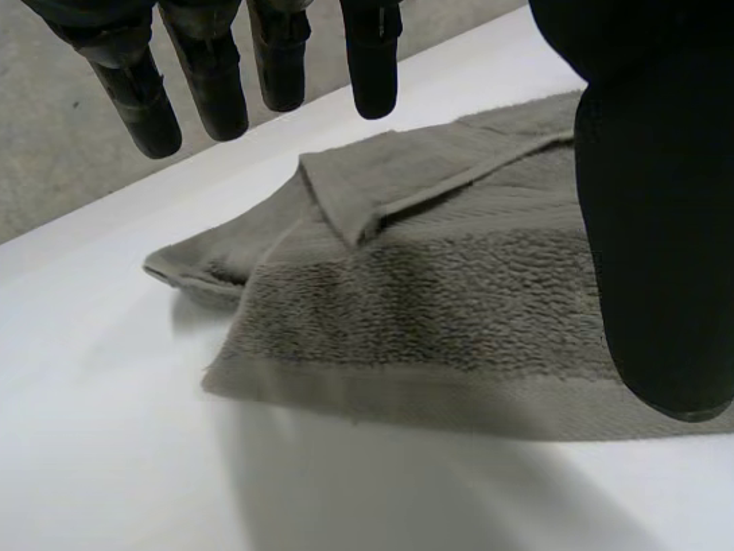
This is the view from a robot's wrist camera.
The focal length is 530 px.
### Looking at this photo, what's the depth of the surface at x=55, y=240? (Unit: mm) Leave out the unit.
565

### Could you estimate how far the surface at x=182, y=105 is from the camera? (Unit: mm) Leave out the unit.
635

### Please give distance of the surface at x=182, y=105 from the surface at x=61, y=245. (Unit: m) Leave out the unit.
0.213

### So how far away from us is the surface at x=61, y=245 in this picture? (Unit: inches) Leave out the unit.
21.4

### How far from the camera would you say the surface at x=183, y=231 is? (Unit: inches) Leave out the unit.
19.3

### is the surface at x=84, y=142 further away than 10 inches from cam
yep

